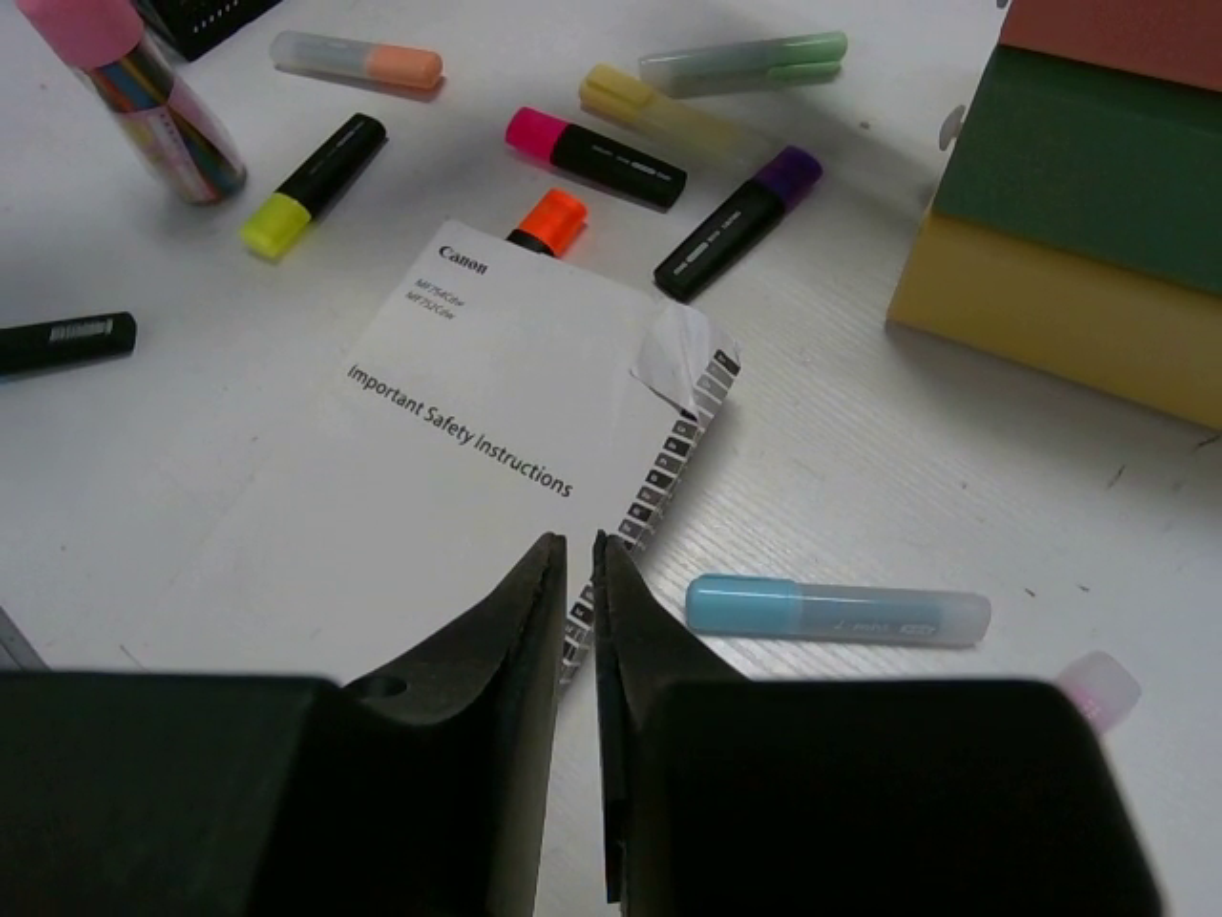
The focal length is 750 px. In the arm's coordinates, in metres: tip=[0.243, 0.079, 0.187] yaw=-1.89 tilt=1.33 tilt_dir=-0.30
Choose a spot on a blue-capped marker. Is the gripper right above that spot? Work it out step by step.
Blue-capped marker: pixel (732, 606)
Where the gripper would land: (629, 690)
Error right in the picture ≈ 0.042 m
Error up in the picture ≈ 0.029 m
Picture right, in the arm's axes = (cos(yaw), sin(yaw)) = (cos(-1.89), sin(-1.89)) = (-0.314, -0.949)
Picture up, in the arm's axes = (-sin(yaw), cos(yaw)) = (0.949, -0.314)
Move = error right × picture right + error up × picture up = 0.042 × (-0.314, -0.949) + 0.029 × (0.949, -0.314) = (0.014, -0.049) m
New position = tip + move = (0.243, 0.079) + (0.014, -0.049) = (0.257, 0.030) m
Length of the move = √(0.014² + (-0.049)²) = 0.051 m
Lined up (within 0.02 m)? 0.051 ≥ 0.02, so no
